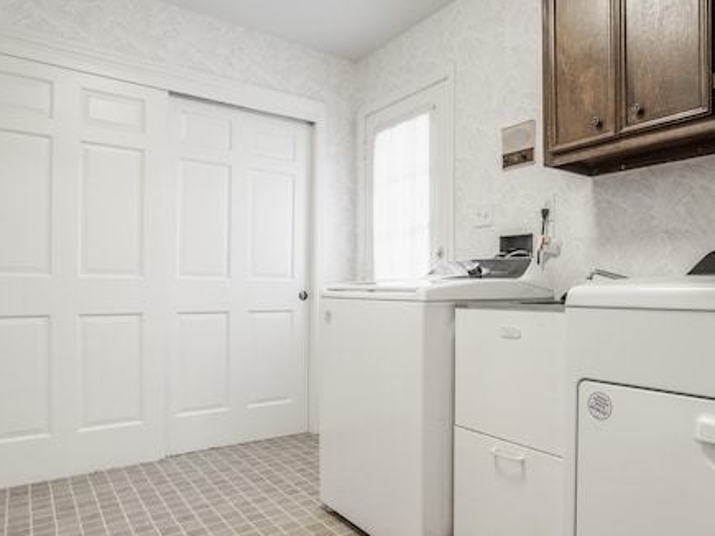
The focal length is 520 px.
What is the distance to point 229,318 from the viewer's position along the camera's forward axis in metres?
3.18

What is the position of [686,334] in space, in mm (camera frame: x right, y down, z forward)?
(609, 123, 898)

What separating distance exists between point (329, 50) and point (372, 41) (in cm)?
31

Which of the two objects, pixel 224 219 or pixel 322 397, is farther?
pixel 224 219

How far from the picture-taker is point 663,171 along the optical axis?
1.74 meters

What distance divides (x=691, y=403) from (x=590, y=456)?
0.25m

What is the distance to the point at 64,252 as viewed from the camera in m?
2.73

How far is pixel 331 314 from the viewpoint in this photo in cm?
216

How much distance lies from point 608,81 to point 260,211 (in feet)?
7.23

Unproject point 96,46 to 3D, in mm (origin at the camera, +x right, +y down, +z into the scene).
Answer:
(-1276, -1086, 2810)

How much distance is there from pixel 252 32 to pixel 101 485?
2.59m

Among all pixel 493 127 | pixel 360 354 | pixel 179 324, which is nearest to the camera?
pixel 360 354

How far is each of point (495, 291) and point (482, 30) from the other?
56.7 inches

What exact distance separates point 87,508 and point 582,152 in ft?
7.94

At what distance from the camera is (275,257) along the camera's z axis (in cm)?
334

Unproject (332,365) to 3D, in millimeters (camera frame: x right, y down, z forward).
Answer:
(-95, 403, 2132)

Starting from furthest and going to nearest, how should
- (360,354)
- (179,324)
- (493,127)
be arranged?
1. (179,324)
2. (493,127)
3. (360,354)

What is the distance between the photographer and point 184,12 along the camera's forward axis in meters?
3.07

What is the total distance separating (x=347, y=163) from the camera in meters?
3.55

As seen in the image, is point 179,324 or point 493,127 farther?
point 179,324

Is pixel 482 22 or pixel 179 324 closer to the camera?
pixel 482 22

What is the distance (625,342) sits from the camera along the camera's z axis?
3.26ft

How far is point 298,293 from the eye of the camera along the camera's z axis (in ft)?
11.2
